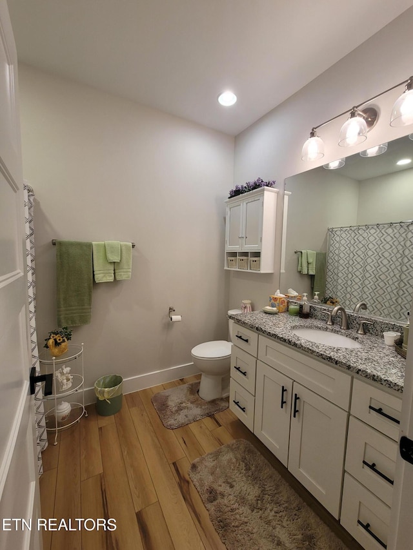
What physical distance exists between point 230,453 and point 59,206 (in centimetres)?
226

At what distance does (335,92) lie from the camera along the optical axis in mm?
1557

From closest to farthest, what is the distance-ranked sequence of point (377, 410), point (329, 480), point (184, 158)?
point (377, 410) → point (329, 480) → point (184, 158)

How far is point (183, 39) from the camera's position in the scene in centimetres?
142

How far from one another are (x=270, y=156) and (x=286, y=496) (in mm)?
2539

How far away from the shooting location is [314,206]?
5.75 ft

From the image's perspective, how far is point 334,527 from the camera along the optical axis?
113 centimetres

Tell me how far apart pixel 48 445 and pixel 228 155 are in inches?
122

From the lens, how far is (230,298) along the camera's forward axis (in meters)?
2.69

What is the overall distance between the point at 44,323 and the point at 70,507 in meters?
1.20

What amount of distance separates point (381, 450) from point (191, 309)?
184 centimetres

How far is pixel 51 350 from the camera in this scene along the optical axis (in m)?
1.59

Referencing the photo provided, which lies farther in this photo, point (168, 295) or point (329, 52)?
point (168, 295)

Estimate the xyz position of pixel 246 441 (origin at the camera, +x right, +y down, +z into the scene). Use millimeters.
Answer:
(297, 1228, 1624)

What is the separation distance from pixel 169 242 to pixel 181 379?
59.2 inches

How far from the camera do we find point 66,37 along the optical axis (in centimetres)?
142

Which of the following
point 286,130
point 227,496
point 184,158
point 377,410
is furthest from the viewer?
point 184,158

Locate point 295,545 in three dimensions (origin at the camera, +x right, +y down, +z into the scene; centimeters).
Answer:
(42, 129, 105)

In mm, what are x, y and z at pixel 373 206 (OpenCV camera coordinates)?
(1058, -436, 1391)

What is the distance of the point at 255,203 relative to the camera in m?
2.03

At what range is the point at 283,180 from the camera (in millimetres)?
1981

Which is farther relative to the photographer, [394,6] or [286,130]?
[286,130]

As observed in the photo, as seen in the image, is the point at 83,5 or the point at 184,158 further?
the point at 184,158
